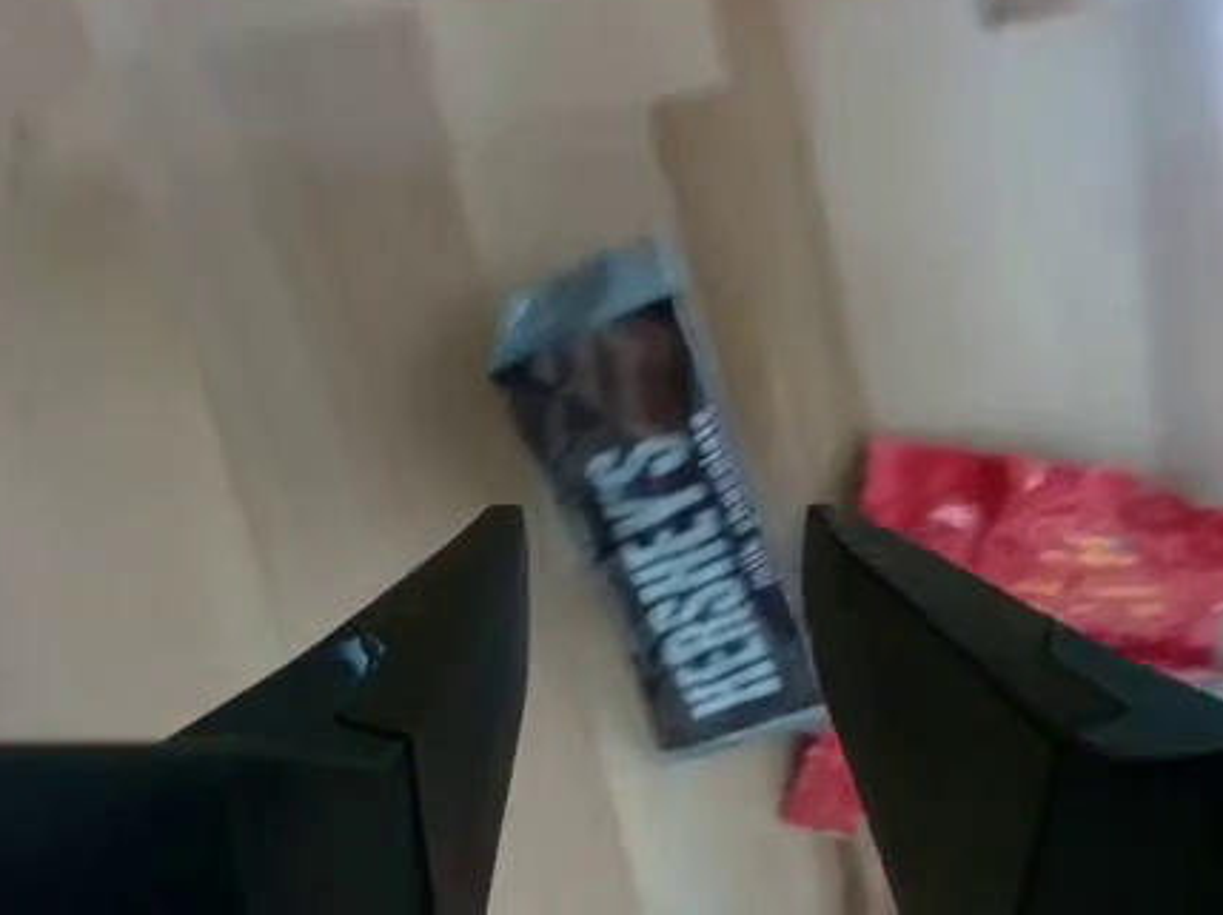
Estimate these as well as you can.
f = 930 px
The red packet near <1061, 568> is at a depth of 16.1 cm.
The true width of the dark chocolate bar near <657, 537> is 2.6 cm.
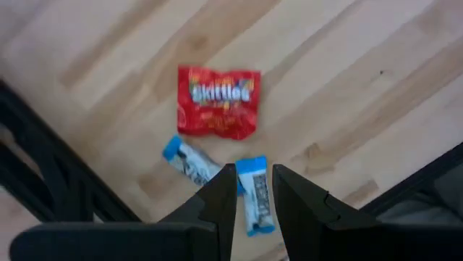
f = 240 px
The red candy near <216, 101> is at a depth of 23.1 cm.
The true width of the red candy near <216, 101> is 8.2 cm.
